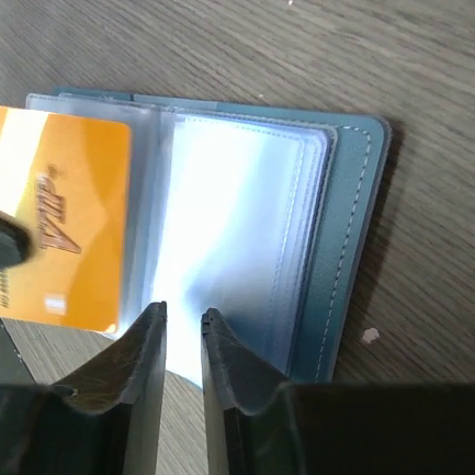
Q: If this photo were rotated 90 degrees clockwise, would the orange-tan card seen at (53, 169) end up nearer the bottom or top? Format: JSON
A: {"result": "top"}
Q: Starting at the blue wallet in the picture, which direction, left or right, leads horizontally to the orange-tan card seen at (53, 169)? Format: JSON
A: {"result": "left"}
